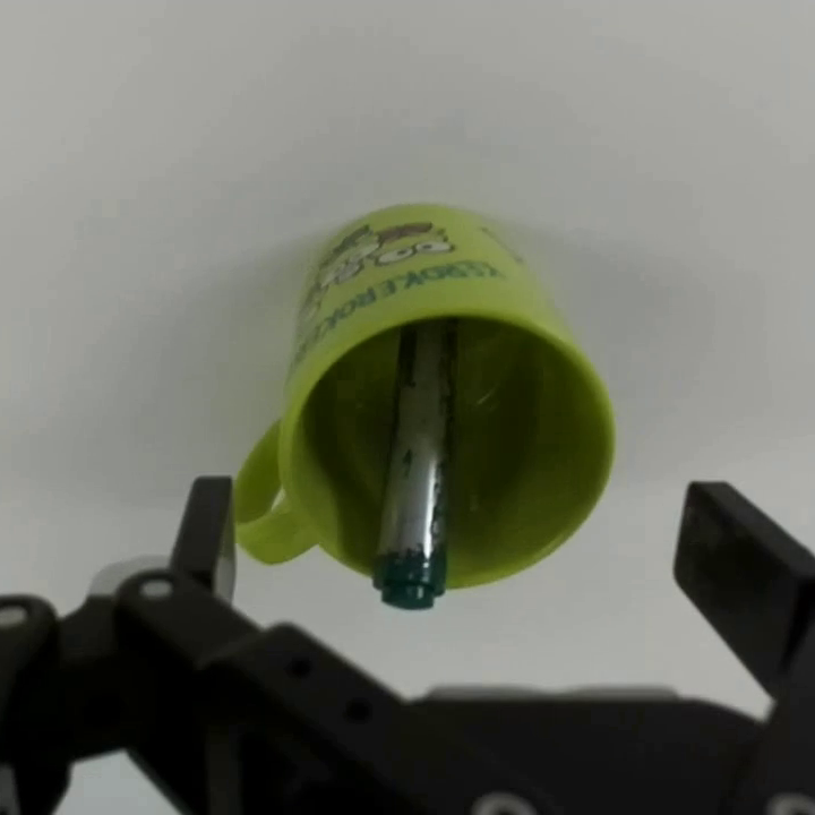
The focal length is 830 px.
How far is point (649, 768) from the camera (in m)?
0.086
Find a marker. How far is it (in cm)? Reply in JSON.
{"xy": [409, 575], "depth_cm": 20.8}
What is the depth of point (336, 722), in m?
0.084
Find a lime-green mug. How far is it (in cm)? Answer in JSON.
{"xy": [419, 264], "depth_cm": 21.6}
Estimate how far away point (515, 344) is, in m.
0.262
